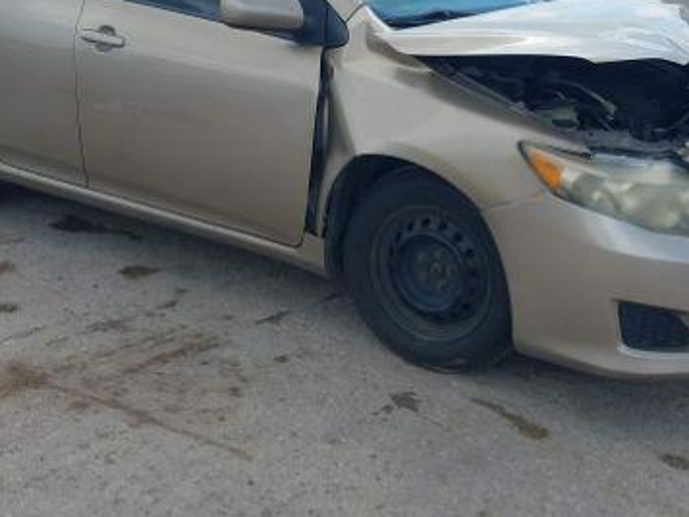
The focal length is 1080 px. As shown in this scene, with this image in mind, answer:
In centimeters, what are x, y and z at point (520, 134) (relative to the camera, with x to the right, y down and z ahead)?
(56, -39, 343)

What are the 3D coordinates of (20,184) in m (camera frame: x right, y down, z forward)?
(-1.52, -0.35, 5.03)

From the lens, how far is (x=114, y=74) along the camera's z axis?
4.34m

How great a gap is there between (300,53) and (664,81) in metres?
1.36

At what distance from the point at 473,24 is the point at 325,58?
53 centimetres

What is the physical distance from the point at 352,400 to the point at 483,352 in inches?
18.5

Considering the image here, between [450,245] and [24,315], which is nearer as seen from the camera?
[450,245]

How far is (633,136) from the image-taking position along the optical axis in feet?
11.8

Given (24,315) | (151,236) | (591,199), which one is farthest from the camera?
(151,236)

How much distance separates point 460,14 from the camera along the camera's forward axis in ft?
13.3

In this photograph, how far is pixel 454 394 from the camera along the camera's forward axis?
3674 millimetres

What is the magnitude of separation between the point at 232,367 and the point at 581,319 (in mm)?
1256

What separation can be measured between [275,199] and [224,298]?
65 cm

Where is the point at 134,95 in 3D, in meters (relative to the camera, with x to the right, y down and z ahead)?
(-0.84, -0.65, 4.30)

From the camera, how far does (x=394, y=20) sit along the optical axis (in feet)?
12.6

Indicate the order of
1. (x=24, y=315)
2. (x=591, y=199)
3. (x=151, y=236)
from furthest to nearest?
(x=151, y=236) → (x=24, y=315) → (x=591, y=199)

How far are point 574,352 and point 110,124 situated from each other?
2.13 metres

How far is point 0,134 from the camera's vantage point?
4.94 metres

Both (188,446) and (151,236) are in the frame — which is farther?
(151,236)

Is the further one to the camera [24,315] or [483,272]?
[24,315]

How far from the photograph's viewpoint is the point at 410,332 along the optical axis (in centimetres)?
382

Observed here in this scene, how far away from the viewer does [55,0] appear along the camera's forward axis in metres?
4.61

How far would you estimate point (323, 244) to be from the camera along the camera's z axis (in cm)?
397
